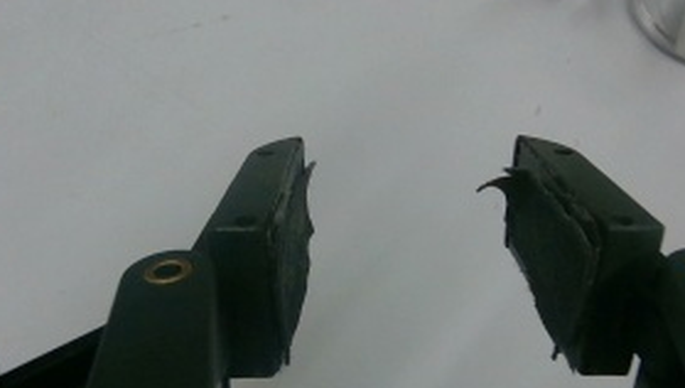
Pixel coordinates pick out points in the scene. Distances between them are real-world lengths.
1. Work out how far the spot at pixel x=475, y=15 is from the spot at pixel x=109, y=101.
Approx. 7.0 inches.
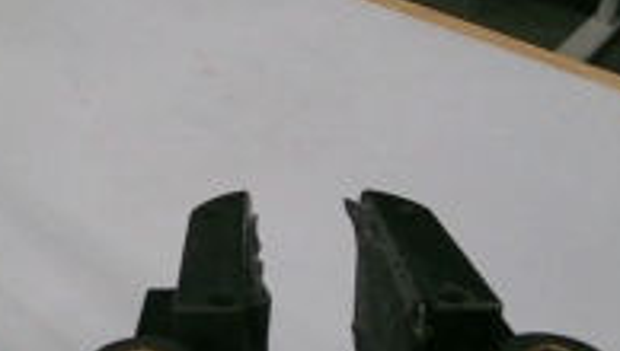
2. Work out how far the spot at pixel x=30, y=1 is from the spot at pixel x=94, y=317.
Approx. 10.3 inches.
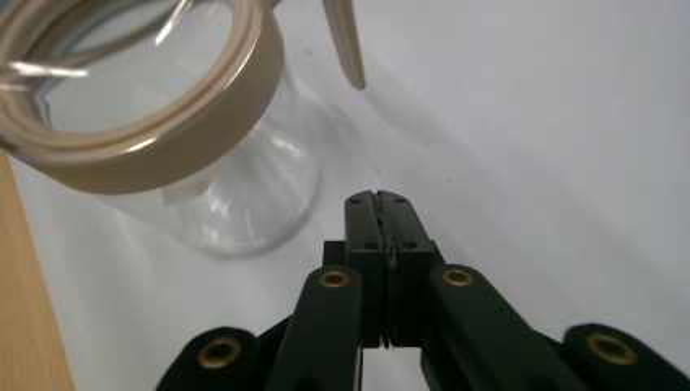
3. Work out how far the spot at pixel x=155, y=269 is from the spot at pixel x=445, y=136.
Approx. 5.9 inches.
